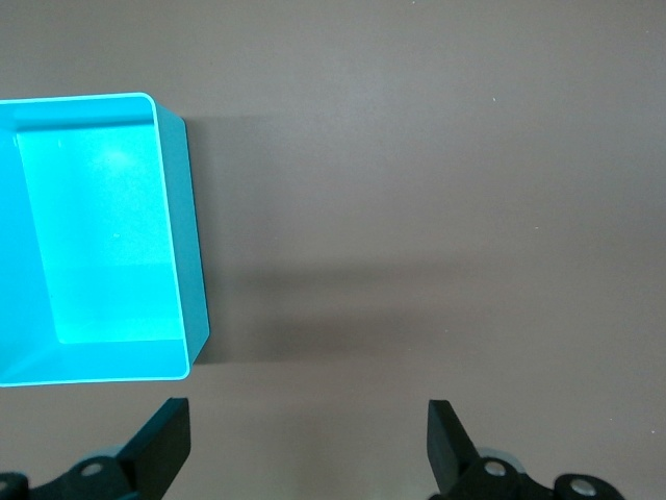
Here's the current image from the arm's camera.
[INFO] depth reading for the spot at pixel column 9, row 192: 506mm
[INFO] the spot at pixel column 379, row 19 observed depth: 488mm
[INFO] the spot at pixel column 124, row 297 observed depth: 561mm
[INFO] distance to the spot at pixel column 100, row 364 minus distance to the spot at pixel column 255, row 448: -90mm
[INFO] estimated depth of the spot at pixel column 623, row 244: 536mm
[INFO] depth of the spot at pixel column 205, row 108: 511mm
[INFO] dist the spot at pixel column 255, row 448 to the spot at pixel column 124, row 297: 294mm
